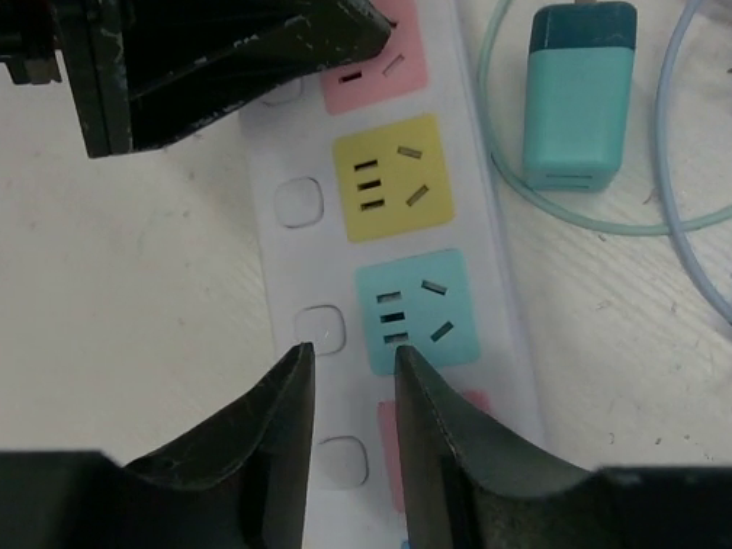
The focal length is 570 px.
Query: Report the depth value at the teal socket located at (413, 308). [cm]
Result: 17.1
Query: i need the depth for point (90, 321)
[cm]
Result: 24.4
Query: what depth is point (353, 196) at
[cm]
Result: 17.8
Query: how far apart the teal socket located at (413, 308) and point (681, 9)
[cm]
Result: 12.7
